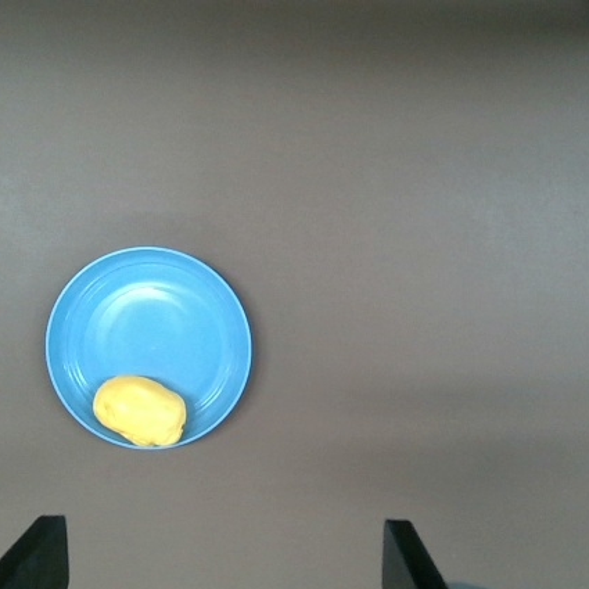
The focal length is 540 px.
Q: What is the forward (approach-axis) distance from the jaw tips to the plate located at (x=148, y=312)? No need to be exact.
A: 38 centimetres.
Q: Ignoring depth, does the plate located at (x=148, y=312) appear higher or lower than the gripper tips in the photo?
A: In the photo, the plate located at (x=148, y=312) appears higher than the gripper tips.
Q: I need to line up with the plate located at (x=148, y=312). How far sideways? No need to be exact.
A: 10 centimetres left.
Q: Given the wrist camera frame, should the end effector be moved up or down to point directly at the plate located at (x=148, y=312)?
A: Up, in the camera frame.
